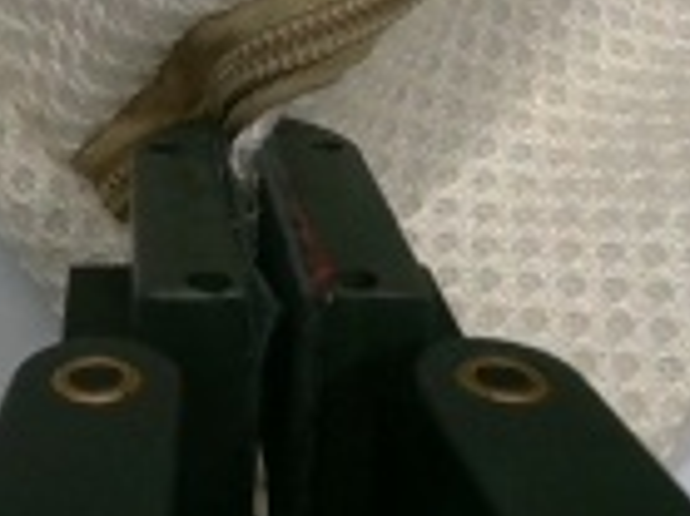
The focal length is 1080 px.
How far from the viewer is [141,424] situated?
2.56 inches

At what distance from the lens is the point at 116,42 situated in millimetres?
95

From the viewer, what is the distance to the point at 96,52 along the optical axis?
96 mm

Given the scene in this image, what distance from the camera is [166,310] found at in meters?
0.075

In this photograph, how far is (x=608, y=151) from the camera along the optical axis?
0.463ft

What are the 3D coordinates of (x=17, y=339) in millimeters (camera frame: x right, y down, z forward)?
(-36, 9, 116)

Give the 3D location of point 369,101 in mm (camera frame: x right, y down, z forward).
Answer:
(2, -16, 113)

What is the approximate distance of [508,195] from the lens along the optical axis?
12.4 centimetres

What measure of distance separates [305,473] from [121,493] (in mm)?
22

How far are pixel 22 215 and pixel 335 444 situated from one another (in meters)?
0.039

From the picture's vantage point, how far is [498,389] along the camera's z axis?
7.2 cm

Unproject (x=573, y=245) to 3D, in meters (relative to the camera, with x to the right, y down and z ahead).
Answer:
(0.024, -0.002, 0.123)

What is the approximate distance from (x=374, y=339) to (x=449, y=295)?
4.0cm

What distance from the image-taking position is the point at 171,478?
61mm

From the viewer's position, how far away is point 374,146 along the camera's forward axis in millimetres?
115

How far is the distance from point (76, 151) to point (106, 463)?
45 mm

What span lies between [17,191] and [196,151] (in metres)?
0.018

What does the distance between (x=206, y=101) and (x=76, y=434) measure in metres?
0.042
